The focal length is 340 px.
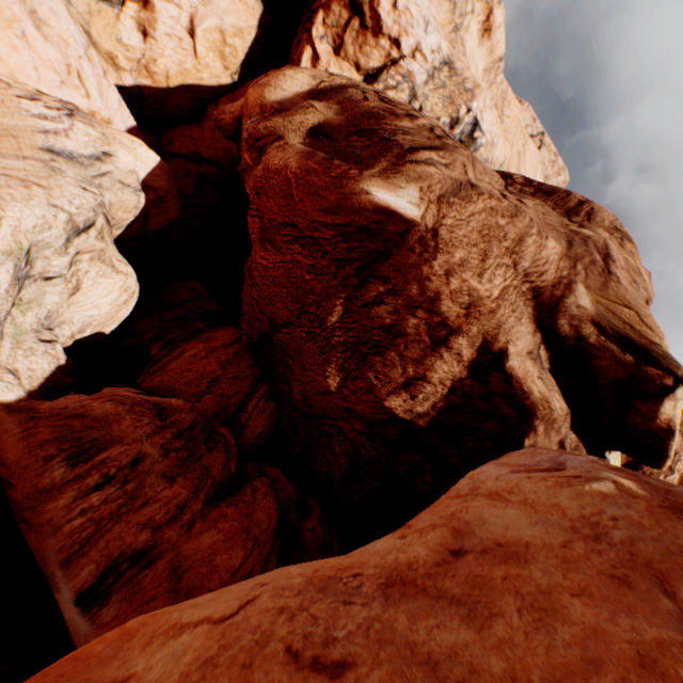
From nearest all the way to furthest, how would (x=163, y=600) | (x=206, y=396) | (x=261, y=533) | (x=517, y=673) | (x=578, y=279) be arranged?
1. (x=517, y=673)
2. (x=163, y=600)
3. (x=261, y=533)
4. (x=578, y=279)
5. (x=206, y=396)

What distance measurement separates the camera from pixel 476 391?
10492 millimetres

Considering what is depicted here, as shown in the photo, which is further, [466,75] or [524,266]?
[466,75]

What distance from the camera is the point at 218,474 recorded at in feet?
27.5

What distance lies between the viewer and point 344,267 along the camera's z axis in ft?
33.7

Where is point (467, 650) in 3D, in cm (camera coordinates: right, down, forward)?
(125, 305, 338)

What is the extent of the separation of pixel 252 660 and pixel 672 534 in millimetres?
6071

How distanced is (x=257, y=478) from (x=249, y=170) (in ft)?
36.5

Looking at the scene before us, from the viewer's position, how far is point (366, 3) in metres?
21.7

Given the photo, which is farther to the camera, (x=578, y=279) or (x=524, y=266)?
(x=578, y=279)

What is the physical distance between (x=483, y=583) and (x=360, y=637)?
5.97 feet

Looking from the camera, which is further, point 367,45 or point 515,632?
point 367,45

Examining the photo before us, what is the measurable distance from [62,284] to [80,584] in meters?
7.55

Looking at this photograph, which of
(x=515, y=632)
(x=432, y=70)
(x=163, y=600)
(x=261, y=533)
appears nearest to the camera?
(x=515, y=632)

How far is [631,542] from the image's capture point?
4.84 meters

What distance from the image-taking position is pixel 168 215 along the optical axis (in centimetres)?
1428

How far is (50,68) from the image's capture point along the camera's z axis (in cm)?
1194

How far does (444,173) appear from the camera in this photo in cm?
1090

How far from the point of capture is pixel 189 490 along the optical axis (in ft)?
24.5

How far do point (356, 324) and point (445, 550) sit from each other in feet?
22.5

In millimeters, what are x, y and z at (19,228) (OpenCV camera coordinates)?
(-7136, -2497, 7574)

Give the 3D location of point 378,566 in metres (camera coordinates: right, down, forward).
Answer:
(0.47, 2.85, 4.33)

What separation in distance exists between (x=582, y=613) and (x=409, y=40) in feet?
99.7
